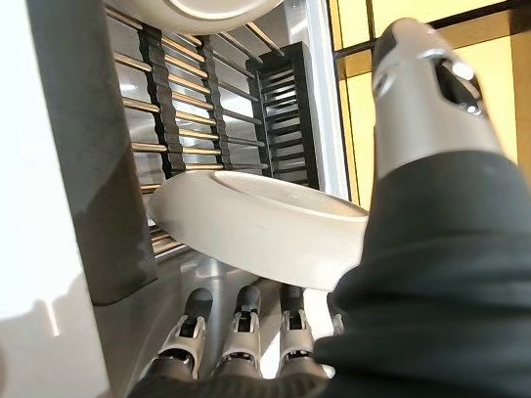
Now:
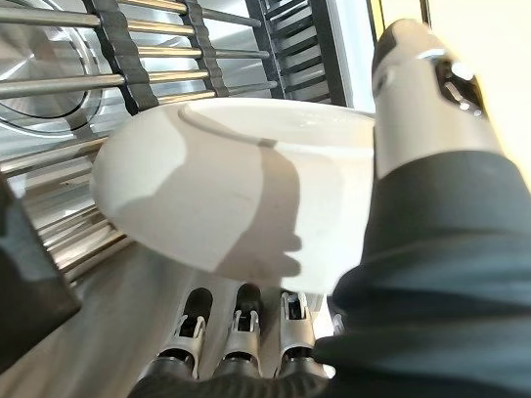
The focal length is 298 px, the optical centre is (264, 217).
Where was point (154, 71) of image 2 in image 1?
[186, 146]
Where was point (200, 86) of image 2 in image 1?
[213, 160]
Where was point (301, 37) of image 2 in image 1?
[290, 137]
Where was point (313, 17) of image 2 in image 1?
[300, 125]
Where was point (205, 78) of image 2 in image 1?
[217, 155]
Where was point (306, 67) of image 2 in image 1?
[291, 158]
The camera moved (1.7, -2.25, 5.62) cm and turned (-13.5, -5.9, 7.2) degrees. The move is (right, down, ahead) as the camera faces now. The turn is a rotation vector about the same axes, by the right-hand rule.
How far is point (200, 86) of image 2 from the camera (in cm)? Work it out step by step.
Match in image 1: (213, 160)
Lens distortion: small
Without the rotation = (213, 160) rotated by (13.5, 5.9, -7.2) degrees = (230, 89)
Shift in x = 230 − 200 = 30 px
Pixels from centre = 230 − 264 = -34 px
Depth = (focal length × move right − pixels from centre × move ahead) ÷ shift = (298 × 1.7 − (-34) × 5.62) ÷ 30 = (506.6 − (-191.08)) ÷ 30 = 697.68 ÷ 30 = 23.3 cm
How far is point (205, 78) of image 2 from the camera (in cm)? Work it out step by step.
Match in image 1: (217, 155)
Lens distortion: small
Without the rotation = (217, 155) rotated by (13.5, 5.9, -7.2) degrees = (233, 83)
Shift in x = 233 − 205 = 28 px
Pixels from centre = 233 − 264 = -31 px
Depth = (focal length × move right − pixels from centre × move ahead) ÷ shift = (298 × 1.7 − (-31) × 5.62) ÷ 28 = (506.6 − (-174.22)) ÷ 28 = 680.82 ÷ 28 = 24.3 cm
